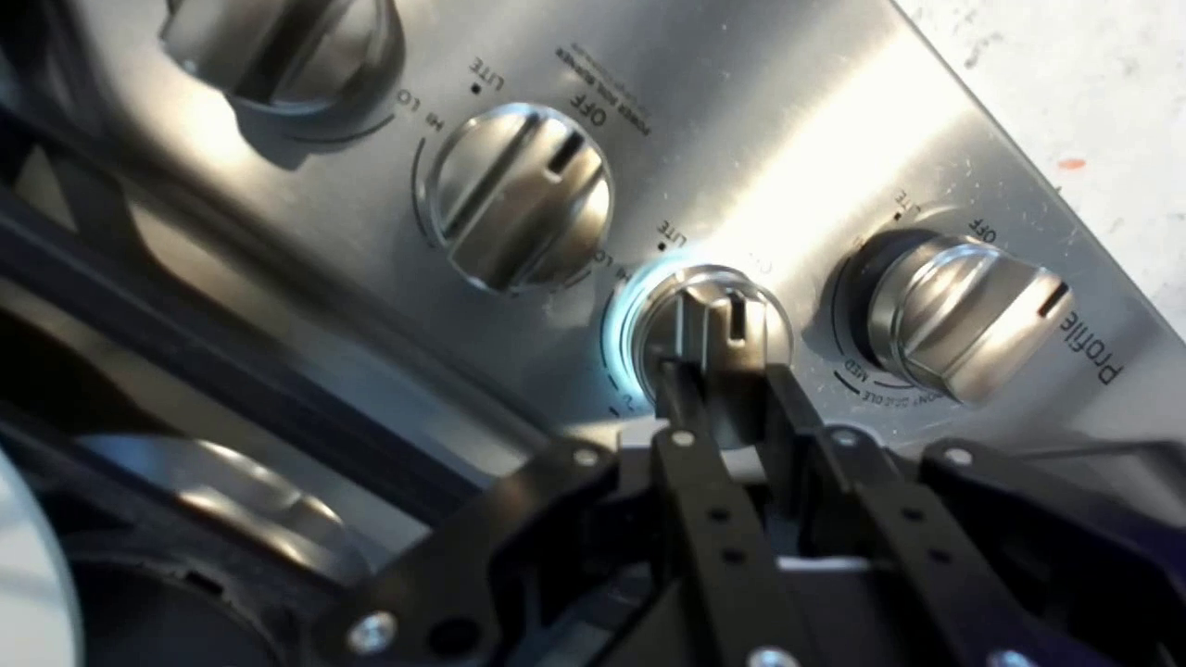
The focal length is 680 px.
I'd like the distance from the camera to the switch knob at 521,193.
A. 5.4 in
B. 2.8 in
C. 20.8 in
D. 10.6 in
A
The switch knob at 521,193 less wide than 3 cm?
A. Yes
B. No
B
